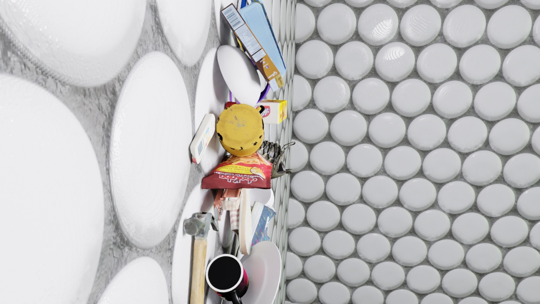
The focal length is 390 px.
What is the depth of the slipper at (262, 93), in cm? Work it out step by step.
Edge pixels: (256, 69), (229, 98)
Actual size across the view ≈ 11.0 cm
Size in pixels = √((256 − 229)² + (98 − 69)²) = 40 px
Depth = focal length × actual size ÷ size in pixels = 390 × 11.0 ÷ 40 = 107.2 cm
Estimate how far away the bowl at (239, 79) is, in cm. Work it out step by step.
Edge pixels: (221, 45), (254, 106)
Actual size across the view ≈ 15.2 cm
Size in pixels = √((254 − 221)² + (106 − 45)²) = 69 px
Depth = focal length × actual size ÷ size in pixels = 390 × 15.2 ÷ 69 = 85.9 cm
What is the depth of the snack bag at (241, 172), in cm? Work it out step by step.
Edge pixels: (202, 179), (271, 179)
Actual size across the view ≈ 15.1 cm
Size in pixels = 271 − 202 = 69 px
Depth = focal length × actual size ÷ size in pixels = 390 × 15.1 ÷ 69 = 85.3 cm
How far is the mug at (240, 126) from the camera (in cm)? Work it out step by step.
Edge pixels: (240, 104), (240, 156)
Actual size across the view ≈ 11.1 cm
Size in pixels = 156 − 104 = 52 px
Depth = focal length × actual size ÷ size in pixels = 390 × 11.1 ÷ 52 = 83.2 cm
